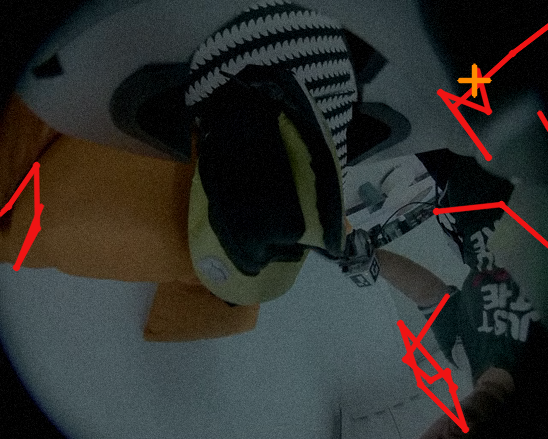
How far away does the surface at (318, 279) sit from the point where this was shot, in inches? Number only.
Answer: 49.8
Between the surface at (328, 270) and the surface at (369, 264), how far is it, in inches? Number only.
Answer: 47.4
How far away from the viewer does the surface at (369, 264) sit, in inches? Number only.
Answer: 10.9
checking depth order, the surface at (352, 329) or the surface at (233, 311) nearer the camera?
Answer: surface at (233, 311)
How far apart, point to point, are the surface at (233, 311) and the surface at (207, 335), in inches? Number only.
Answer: 3.6
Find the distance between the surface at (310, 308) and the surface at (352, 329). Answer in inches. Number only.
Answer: 21.0
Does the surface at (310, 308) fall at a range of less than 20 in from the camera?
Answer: No.
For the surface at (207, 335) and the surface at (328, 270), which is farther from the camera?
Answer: surface at (328, 270)
